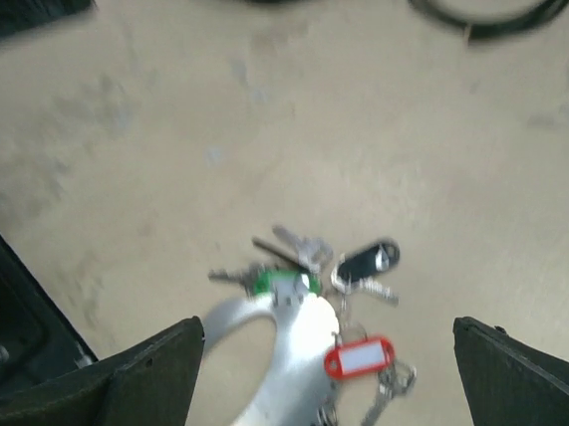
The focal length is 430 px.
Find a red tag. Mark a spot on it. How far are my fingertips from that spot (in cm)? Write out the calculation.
Where the fingertips would meet: pixel (328, 321), depth ~ 14.8 cm
Red tag: pixel (359, 356), depth ~ 29.2 cm
Forward = object depth - fingertip depth = 29.2 - 14.8 = 14.4 cm
Right of the fingertips ~ 1.9 cm
Down from the fingertips ~ 4.9 cm
Distance = sqrt(forward**2 + right**2 + down**2) = sqrt(14.4**2 + 1.9**2 + 4.9**2) = 15.3 cm
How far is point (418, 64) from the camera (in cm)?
38.4
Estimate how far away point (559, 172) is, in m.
0.328
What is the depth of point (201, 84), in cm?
41.3
